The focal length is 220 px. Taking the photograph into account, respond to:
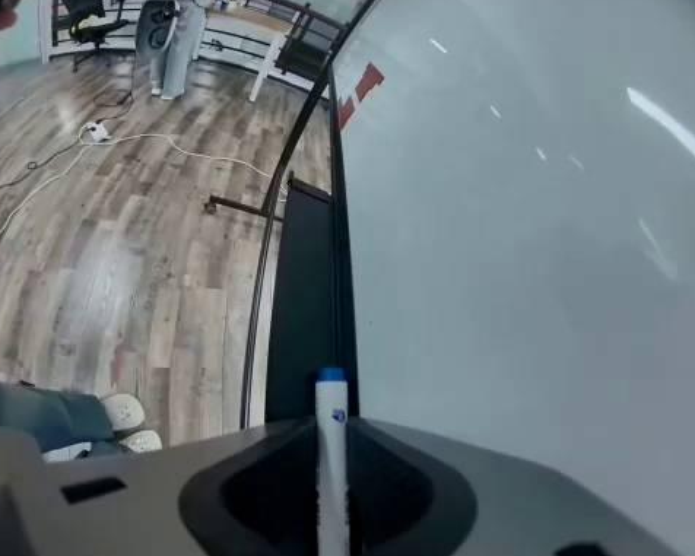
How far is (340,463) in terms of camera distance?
0.088m

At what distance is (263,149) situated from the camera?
1595 millimetres

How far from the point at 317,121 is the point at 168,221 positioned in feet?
7.148

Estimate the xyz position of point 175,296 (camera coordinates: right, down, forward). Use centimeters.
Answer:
(-74.9, 6.3, 80.9)

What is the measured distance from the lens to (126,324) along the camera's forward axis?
638 mm

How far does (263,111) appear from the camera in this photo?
6.223 ft

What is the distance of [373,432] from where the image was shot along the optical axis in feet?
0.270

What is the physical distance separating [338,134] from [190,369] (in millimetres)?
931

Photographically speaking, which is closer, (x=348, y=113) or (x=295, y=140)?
(x=348, y=113)

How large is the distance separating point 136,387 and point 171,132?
1695 millimetres

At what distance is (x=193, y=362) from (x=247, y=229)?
0.754 metres

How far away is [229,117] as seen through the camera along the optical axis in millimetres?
1605

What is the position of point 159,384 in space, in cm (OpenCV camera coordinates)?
(-72.2, 38.9, 61.7)

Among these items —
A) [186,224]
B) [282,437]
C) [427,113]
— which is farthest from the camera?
[186,224]

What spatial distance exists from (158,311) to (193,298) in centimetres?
16.3

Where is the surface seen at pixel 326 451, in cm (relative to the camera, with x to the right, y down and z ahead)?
(-1.0, 8.7, 9.0)

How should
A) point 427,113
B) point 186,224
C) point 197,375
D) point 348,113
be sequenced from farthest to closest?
point 186,224 → point 197,375 → point 348,113 → point 427,113

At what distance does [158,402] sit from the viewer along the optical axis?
0.584 m

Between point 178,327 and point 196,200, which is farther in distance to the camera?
point 196,200

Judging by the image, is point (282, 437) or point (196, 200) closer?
point (282, 437)

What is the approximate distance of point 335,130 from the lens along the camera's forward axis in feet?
0.922

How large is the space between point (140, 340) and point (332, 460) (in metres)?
0.999

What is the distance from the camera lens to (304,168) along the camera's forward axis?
1.767 metres
